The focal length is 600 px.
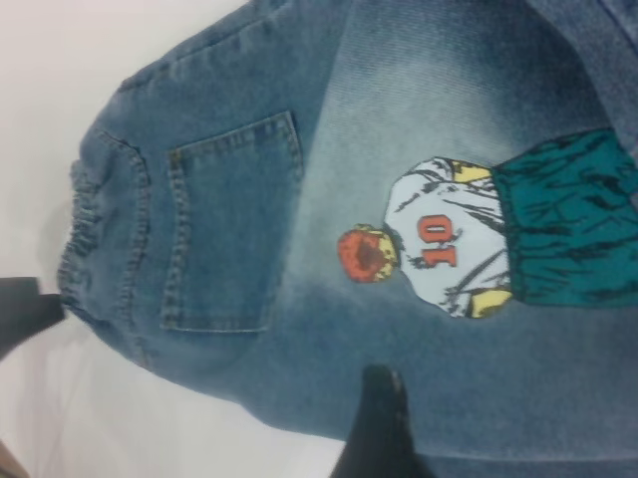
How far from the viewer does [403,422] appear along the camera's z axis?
100 mm

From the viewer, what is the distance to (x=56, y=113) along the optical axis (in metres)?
0.52

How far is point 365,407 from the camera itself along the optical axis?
0.10 m

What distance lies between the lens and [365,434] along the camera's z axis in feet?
0.32
